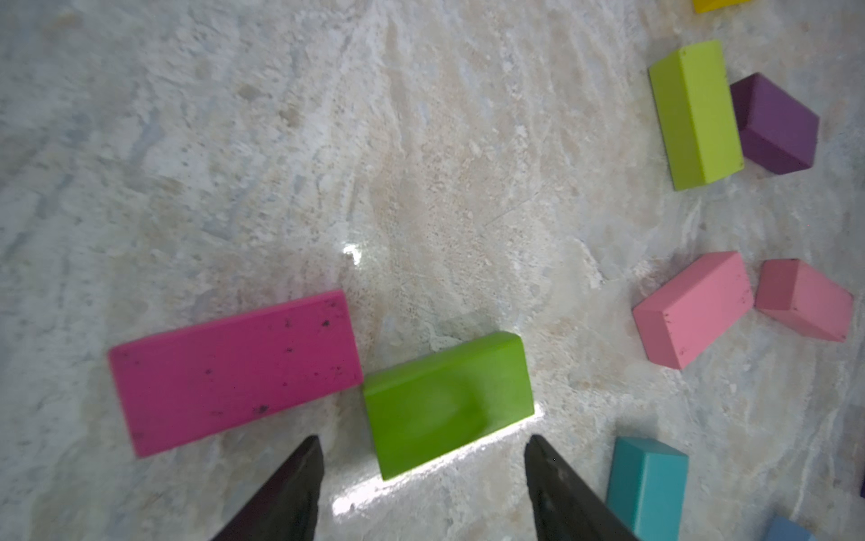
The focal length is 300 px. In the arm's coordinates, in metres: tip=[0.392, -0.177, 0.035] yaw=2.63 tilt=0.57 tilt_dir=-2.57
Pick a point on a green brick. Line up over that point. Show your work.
Green brick: pixel (446, 403)
Going straight down, the gripper lands at: (421, 438)
Gap right in the image ≈ 0.009 m
Gap up in the image ≈ 0.010 m
Image right, in the arm's axes = (cos(yaw), sin(yaw)) = (cos(2.63), sin(2.63)) = (-0.872, 0.490)
Image up, in the arm's axes = (-sin(yaw), cos(yaw)) = (-0.490, -0.872)
Move = gap right × image right + gap up × image up = 0.009 × (-0.872, 0.490) + 0.010 × (-0.490, -0.872) = (-0.013, -0.004) m
Target = tip + move = (0.392, -0.177) + (-0.013, -0.004) = (0.379, -0.181) m
Distance to move = √((-0.013)² + (-0.004)²) = 0.014 m
Lined up already (within 0.02 m)? 0.014 < 0.02, so yes
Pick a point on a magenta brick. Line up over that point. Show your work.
Magenta brick: pixel (233, 369)
Going straight down, the gripper lands at: (421, 438)
Gap right in the image ≈ -0.055 m
Gap up in the image ≈ 0.026 m
Image right, in the arm's axes = (cos(yaw), sin(yaw)) = (cos(2.63), sin(2.63)) = (-0.872, 0.490)
Image up, in the arm's axes = (-sin(yaw), cos(yaw)) = (-0.490, -0.872)
Move = gap right × image right + gap up × image up = -0.055 × (-0.872, 0.490) + 0.026 × (-0.490, -0.872) = (0.035, -0.050) m
Target = tip + move = (0.392, -0.177) + (0.035, -0.050) = (0.427, -0.227) m
Distance to move = √(0.035² + (-0.050)²) = 0.061 m
Lined up already (within 0.02 m)? 0.061 ≥ 0.02, so no
